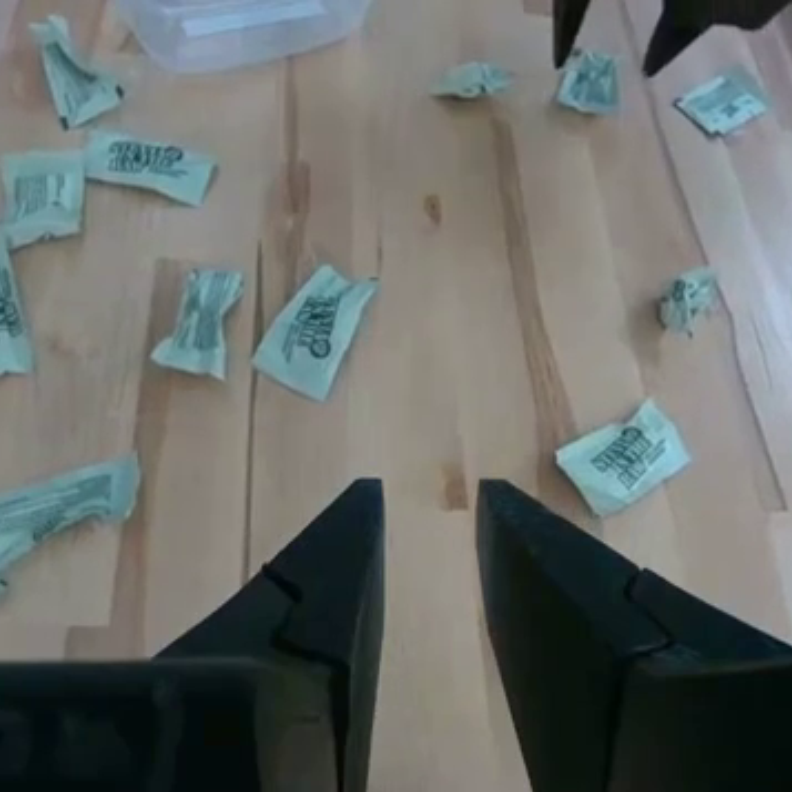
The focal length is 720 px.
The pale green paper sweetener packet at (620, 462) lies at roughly 30.4 centimetres from the camera.
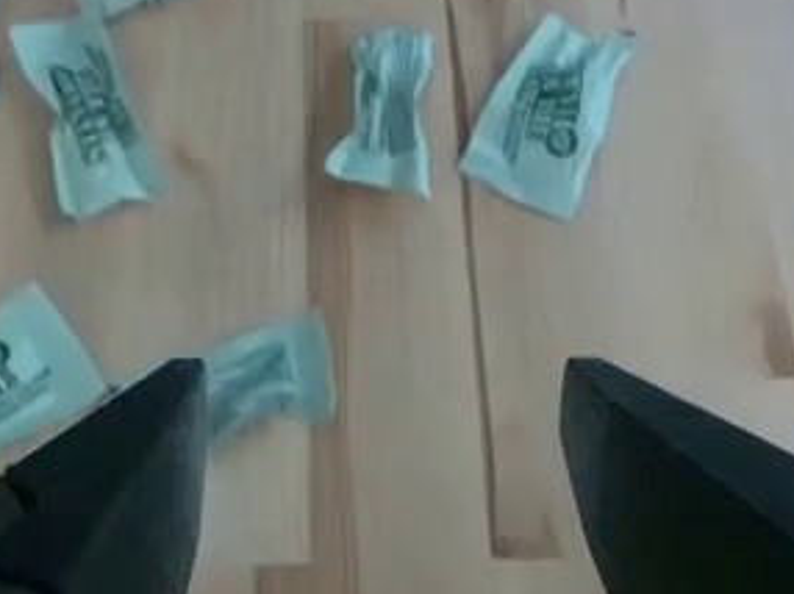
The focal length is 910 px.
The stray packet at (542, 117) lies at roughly 25.5 centimetres from the camera.
